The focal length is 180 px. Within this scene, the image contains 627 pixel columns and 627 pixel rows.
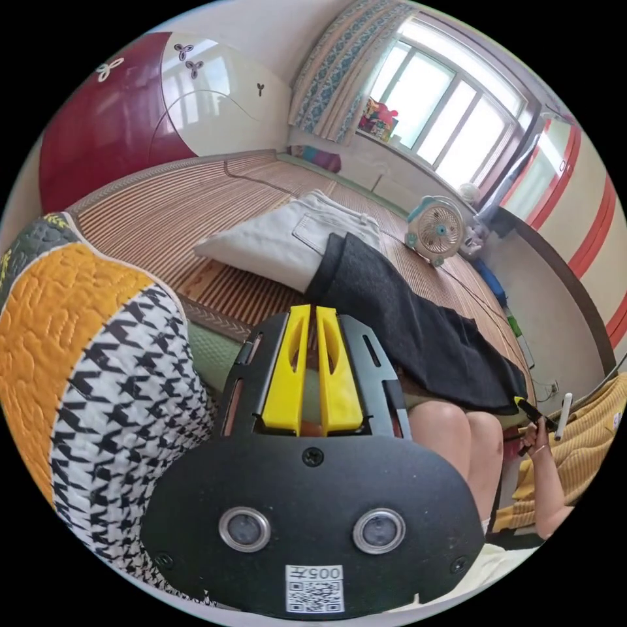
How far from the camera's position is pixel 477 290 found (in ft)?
3.603

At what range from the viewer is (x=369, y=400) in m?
0.069

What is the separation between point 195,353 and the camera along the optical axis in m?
0.262

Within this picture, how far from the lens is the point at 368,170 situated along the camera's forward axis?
144.4 centimetres

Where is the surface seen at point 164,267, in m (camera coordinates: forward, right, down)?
(0.295, -0.316, -0.101)

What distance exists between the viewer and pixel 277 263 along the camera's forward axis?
12.08 inches

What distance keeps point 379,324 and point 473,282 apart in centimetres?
147.5

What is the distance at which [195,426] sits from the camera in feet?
0.769

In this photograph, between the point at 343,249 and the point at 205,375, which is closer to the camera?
the point at 205,375

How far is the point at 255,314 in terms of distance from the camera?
13.26 inches

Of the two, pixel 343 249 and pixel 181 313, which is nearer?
pixel 181 313

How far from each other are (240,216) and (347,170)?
1.586 metres

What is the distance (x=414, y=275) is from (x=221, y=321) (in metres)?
0.726

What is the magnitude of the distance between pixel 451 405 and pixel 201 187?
1.065m

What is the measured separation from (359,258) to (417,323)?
25.9 cm

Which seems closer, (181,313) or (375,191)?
(181,313)

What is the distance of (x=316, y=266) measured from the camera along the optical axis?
0.323 metres

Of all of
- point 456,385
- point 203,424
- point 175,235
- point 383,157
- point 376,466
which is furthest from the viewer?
point 383,157

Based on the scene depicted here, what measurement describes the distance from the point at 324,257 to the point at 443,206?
2.867 feet

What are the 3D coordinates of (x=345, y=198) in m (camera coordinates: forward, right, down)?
(1.035, 0.178, -0.754)

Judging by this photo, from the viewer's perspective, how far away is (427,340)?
48.7 cm

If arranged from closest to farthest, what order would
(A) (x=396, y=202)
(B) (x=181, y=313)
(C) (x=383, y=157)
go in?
(B) (x=181, y=313), (C) (x=383, y=157), (A) (x=396, y=202)

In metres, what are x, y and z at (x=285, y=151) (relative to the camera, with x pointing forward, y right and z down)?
(1.369, -0.314, -1.627)
